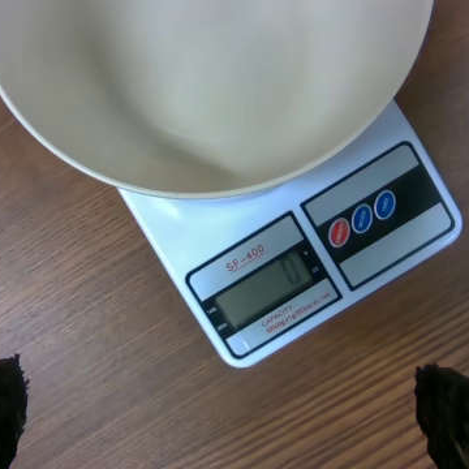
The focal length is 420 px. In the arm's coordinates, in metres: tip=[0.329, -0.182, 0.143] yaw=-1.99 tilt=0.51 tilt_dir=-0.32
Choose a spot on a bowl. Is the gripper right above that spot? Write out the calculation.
Bowl: at (203, 78)
Where the gripper would land: (242, 310)
Offset right in the picture ≈ -0.019 m
Offset up in the picture ≈ 0.117 m
Picture right, in the arm's axes = (cos(yaw), sin(yaw)) = (cos(-1.99), sin(-1.99)) = (-0.407, -0.913)
Picture up, in the arm's axes = (-sin(yaw), cos(yaw)) = (0.913, -0.407)
Move = offset right · picture right + offset up · picture up = -0.019 · (-0.407, -0.913) + 0.117 · (0.913, -0.407) = (0.115, -0.030) m
New position = tip + move = (0.329, -0.182) + (0.115, -0.030) = (0.444, -0.212) m
Distance to move = √(0.115² + (-0.030)²) = 0.119 m
Lined up (within 0.02 m)? 0.119 ≥ 0.02, so no
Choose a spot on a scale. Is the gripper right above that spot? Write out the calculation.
Scale: at (386, 207)
Where the gripper would land: (242, 310)
Offset right in the picture ≈ 0.077 m
Offset up in the picture ≈ 0.056 m
Picture right, in the arm's axes = (cos(yaw), sin(yaw)) = (cos(-1.99), sin(-1.99)) = (-0.407, -0.913)
Picture up, in the arm's axes = (-sin(yaw), cos(yaw)) = (0.913, -0.407)
Move = offset right · picture right + offset up · picture up = 0.077 · (-0.407, -0.913) + 0.056 · (0.913, -0.407) = (0.020, -0.093) m
New position = tip + move = (0.329, -0.182) + (0.020, -0.093) = (0.349, -0.275) m
Distance to move = √(0.020² + (-0.093)²) = 0.095 m
Lined up (within 0.02 m)? 0.095 ≥ 0.02, so no
